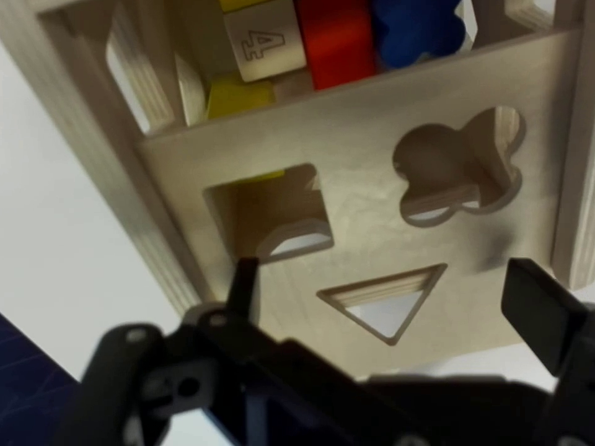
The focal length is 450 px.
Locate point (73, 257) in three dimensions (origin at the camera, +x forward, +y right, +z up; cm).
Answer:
(30.7, -15.2, -2.4)

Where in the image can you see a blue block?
(415, 31)

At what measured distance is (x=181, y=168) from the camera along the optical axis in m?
0.14

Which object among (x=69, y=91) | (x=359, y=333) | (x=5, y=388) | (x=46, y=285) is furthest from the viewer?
(x=5, y=388)

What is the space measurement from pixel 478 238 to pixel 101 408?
128mm

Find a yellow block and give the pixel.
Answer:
(240, 95)

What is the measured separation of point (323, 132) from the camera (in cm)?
13.2

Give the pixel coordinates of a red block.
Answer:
(337,46)

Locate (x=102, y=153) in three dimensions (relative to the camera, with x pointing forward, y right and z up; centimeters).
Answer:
(12.2, -5.3, 1.9)

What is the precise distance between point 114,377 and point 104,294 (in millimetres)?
258

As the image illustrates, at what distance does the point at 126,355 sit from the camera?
10.0 centimetres

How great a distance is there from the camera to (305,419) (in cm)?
8.0

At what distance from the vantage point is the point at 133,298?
0.33 metres

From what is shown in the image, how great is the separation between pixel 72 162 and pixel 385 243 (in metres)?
0.20

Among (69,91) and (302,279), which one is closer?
(69,91)

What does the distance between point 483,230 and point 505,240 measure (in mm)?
10

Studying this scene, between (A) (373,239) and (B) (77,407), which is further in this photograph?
(A) (373,239)

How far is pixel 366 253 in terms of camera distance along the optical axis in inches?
6.27

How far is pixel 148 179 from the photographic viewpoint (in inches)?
5.33

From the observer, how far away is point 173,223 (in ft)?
0.48
